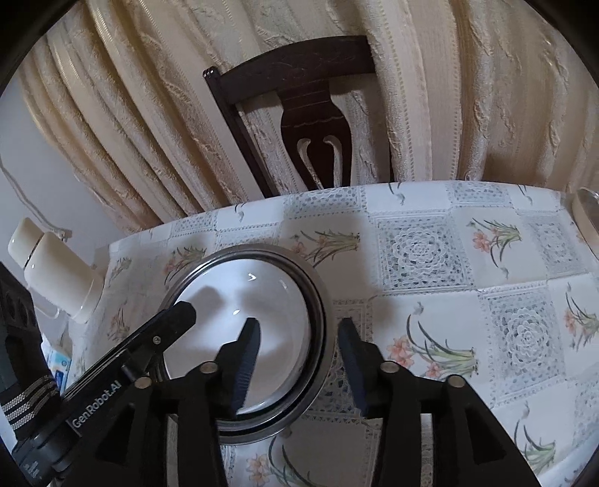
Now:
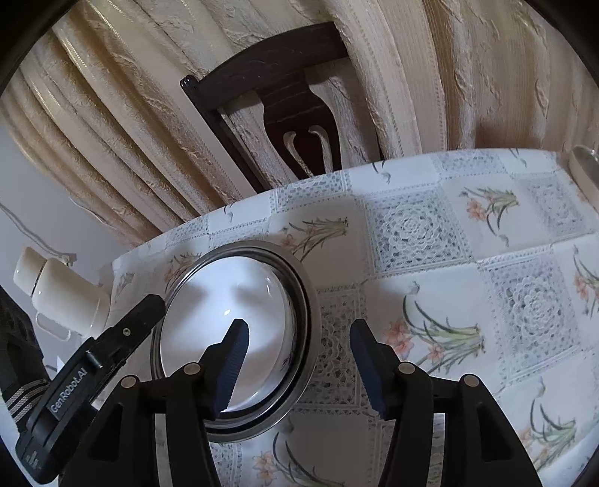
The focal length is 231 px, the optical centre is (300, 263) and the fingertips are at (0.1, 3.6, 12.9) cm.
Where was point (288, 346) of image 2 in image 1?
[304, 354]
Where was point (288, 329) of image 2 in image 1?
[303, 337]
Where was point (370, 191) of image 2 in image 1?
[384, 211]
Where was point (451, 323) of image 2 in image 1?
[449, 344]
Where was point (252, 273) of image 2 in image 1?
[267, 277]
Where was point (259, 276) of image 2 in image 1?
[274, 281]
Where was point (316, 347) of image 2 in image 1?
[328, 357]
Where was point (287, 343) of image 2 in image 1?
[304, 350]
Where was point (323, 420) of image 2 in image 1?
[322, 427]
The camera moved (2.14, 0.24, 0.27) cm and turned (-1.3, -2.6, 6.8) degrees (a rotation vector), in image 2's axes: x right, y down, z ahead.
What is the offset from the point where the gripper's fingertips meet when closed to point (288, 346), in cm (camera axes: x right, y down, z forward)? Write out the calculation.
In image 1: (304, 354)
Lens distortion: small
With the camera's turn undone = (304, 354) rotated by (1.3, 2.6, -6.8) degrees = (325, 347)
Shift in x = 325 - 288 = 37 px
Pixels from centre = 325 - 300 = 25 px
Depth = (focal length · move right - pixels from centre · move ahead) / shift = (231 · 2.14 - 25 · 0.27) / 37 = (494.34 - 6.75) / 37 = 487.59 / 37 = 13.2 cm
Right of the camera ≈ -0.8 cm
Down from the camera ≈ 5.0 cm
Offset = (right, down, depth) - fingertips = (-0.8, 5.0, 13.2) - (0.1, 3.6, 12.9) = (-0.9, 1.4, 0.3) cm
If I closed now, would that point be between the fingertips? maybe
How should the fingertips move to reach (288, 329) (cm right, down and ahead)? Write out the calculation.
In image 1: (303, 337)
Lens distortion: small
With the camera's turn undone = (303, 337) rotated by (1.3, 2.6, -6.8) degrees = (322, 330)
Shift in x = 322 - 288 = 34 px
Pixels from centre = 322 - 300 = 22 px
Depth = (focal length · move right - pixels from centre · move ahead) / shift = (231 · 2.14 - 22 · 0.27) / 34 = (494.34 - 5.94) / 34 = 488.4 / 34 = 14.4 cm
Right of the camera = (x - centre x) · depth / focal length = (288 - 300) · 14.4 / 231 = -0.7 cm
Down from the camera = (y - centre y) · depth / focal length = (329 - 263) · 14.4 / 231 = 4.1 cm
Offset = (right, down, depth) - fingertips = (-0.7, 4.1, 14.4) - (0.1, 3.6, 12.9) = (-0.8, 0.5, 1.5) cm
If I closed now, would that point be between the fingertips? maybe
